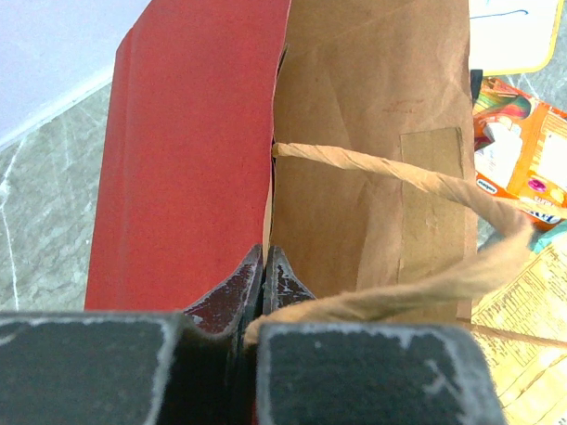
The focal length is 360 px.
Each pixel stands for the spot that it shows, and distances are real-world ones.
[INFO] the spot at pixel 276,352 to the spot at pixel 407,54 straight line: 233 mm
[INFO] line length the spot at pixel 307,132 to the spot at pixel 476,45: 280 mm
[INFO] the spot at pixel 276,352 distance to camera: 33 mm
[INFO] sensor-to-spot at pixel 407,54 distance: 223 mm
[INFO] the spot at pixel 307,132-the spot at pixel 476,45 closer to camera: The spot at pixel 307,132
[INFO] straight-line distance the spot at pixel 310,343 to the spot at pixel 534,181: 422 mm
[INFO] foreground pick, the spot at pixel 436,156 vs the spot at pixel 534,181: The spot at pixel 436,156
